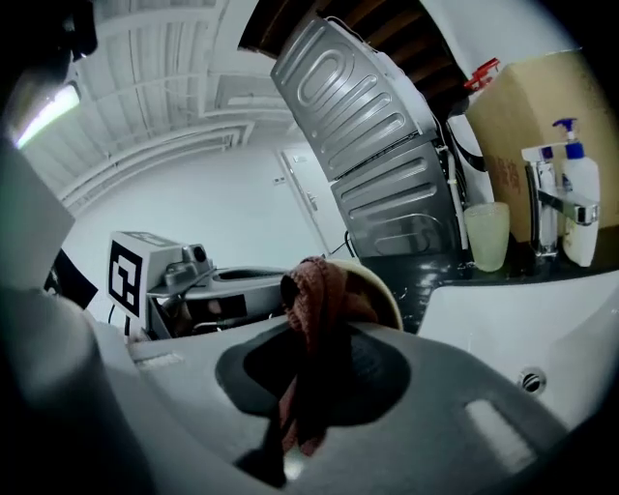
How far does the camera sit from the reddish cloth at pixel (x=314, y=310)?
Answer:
Approximately 7.8 cm.
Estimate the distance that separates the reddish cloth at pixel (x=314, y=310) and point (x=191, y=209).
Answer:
Best guess: 205.9 cm.
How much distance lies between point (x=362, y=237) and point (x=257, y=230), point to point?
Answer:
That's roughly 155.8 cm.
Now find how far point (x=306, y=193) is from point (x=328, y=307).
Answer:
approx 249.1 cm
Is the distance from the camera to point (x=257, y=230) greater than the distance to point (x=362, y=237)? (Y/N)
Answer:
Y
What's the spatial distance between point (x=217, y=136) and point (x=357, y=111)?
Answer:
Estimated: 190.7 cm.
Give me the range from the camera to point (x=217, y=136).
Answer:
143.8 cm or so.
